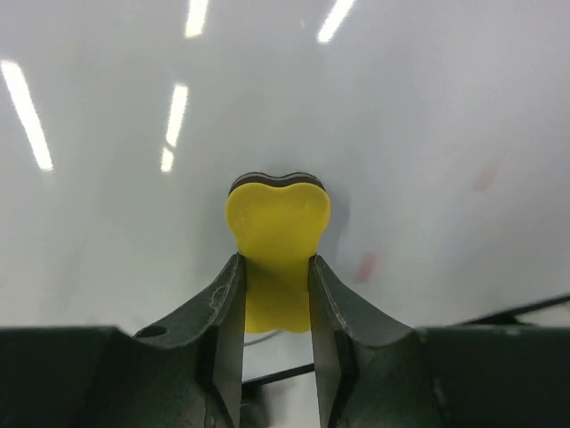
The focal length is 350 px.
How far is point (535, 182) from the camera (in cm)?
16.5
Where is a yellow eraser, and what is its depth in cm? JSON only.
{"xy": [278, 216], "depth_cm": 13.3}
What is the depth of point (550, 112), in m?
0.148
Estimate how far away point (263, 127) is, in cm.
14.8
